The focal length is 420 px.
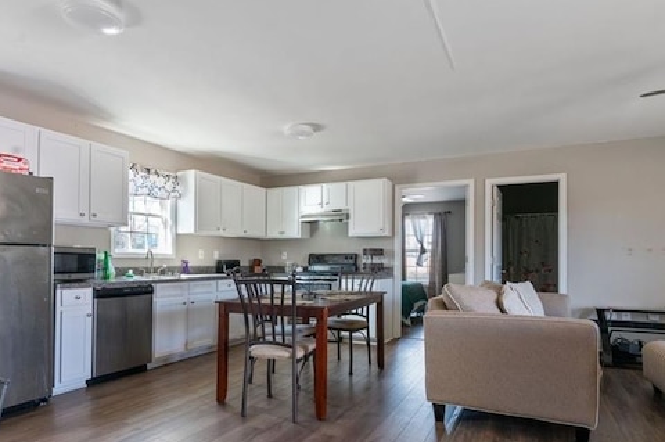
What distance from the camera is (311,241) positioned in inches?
256

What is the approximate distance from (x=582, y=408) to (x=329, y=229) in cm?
436

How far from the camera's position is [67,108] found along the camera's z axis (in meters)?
3.71

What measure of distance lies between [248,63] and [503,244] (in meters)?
5.68

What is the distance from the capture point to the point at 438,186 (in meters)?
5.71

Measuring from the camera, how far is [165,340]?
13.7 ft

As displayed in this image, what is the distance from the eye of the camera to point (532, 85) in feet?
10.9

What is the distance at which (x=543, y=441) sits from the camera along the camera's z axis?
2523mm

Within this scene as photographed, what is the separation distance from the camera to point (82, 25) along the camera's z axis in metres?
2.33

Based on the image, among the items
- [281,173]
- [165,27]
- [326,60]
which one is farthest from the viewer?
[281,173]

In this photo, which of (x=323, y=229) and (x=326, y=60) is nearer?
(x=326, y=60)

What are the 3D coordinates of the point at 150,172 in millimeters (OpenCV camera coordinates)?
(-2061, -543, 4725)

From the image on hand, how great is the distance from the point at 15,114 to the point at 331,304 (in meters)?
3.10

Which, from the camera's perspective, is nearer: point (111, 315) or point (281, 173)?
point (111, 315)

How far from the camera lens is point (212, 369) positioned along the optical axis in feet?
13.2

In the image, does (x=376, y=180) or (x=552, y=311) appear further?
(x=376, y=180)

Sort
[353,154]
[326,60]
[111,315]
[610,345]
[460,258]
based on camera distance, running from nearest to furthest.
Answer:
[326,60] → [111,315] → [610,345] → [353,154] → [460,258]

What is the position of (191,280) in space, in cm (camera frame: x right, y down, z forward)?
(-152, 64, 448)

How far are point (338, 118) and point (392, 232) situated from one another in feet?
7.44

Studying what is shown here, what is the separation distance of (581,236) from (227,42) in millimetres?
4370

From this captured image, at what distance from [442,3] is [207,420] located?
289 centimetres

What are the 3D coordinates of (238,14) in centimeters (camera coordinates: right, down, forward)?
(-52, -113, 235)

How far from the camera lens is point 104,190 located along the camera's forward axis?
13.0 feet
